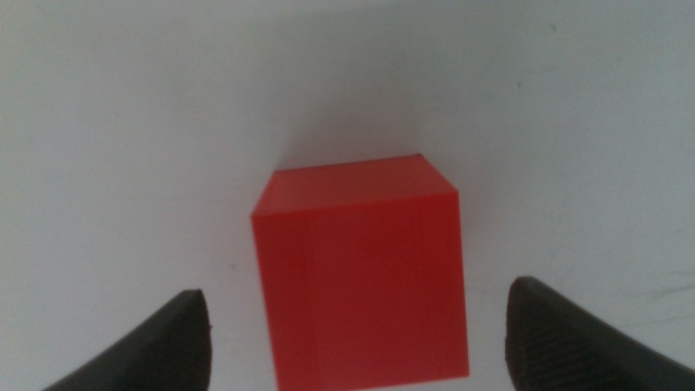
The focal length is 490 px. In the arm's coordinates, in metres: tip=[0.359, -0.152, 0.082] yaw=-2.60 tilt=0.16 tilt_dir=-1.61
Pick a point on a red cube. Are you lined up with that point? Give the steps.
Red cube: pixel (361, 270)
Spot straight below the gripper: (361, 314)
Error right in the picture ≈ 0.000 m
Error up in the picture ≈ 0.012 m
Picture right, in the arm's axes = (cos(yaw), sin(yaw)) = (cos(-2.60), sin(-2.60)) = (-0.857, -0.516)
Picture up, in the arm's axes = (-sin(yaw), cos(yaw)) = (0.516, -0.857)
Move = error right × picture right + error up × picture up = 0.000 × (-0.857, -0.516) + 0.012 × (0.516, -0.857) = (0.006, -0.010) m
Goal = tip + move = (0.359, -0.152) + (0.006, -0.010) = (0.365, -0.162) m
Length of the move = √(0.006² + (-0.010)²) = 0.012 m
Lined up (within 0.02 m)? 0.012 < 0.02, so yes
